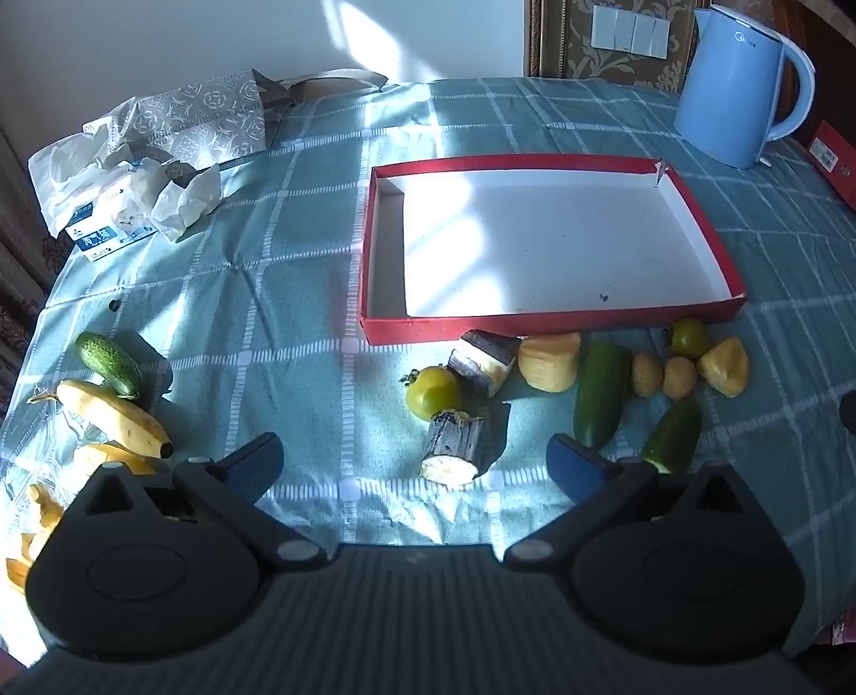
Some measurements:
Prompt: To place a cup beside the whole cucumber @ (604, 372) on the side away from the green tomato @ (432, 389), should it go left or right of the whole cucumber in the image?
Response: right

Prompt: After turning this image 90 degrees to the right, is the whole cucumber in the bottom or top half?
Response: bottom

